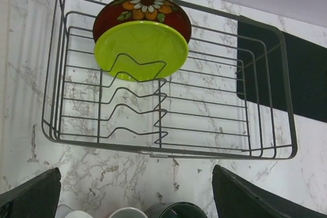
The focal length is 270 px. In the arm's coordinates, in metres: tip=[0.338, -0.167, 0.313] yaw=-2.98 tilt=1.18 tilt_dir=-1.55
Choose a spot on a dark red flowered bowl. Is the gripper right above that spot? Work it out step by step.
Dark red flowered bowl: at (144, 9)
Going straight down, the gripper lands at: (78, 201)
Offset right in the image ~ 0.059 m
Offset up in the image ~ 0.255 m
Image right, in the arm's axes = (cos(yaw), sin(yaw)) = (cos(-2.98), sin(-2.98)) = (-0.987, -0.161)
Image up, in the arm's axes = (-sin(yaw), cos(yaw)) = (0.161, -0.987)
Move = offset right * image right + offset up * image up = 0.059 * (-0.987, -0.161) + 0.255 * (0.161, -0.987) = (-0.017, -0.261) m
Goal = tip + move = (0.338, -0.167) + (-0.017, -0.261) = (0.321, -0.428) m
Distance to move = sqrt((-0.017)**2 + (-0.261)**2) = 0.262 m
Lined up (within 0.02 m)? 0.262 >= 0.02, so no
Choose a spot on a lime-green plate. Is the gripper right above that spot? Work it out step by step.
Lime-green plate: at (141, 49)
Going straight down, the gripper lands at: (78, 201)
Offset right in the image ~ 0.071 m
Offset up in the image ~ 0.224 m
Image right, in the arm's axes = (cos(yaw), sin(yaw)) = (cos(-2.98), sin(-2.98)) = (-0.987, -0.161)
Image up, in the arm's axes = (-sin(yaw), cos(yaw)) = (0.161, -0.987)
Move = offset right * image right + offset up * image up = 0.071 * (-0.987, -0.161) + 0.224 * (0.161, -0.987) = (-0.034, -0.233) m
Goal = tip + move = (0.338, -0.167) + (-0.034, -0.233) = (0.304, -0.400) m
Distance to move = sqrt((-0.034)**2 + (-0.233)**2) = 0.235 m
Lined up (within 0.02 m)? 0.235 >= 0.02, so no
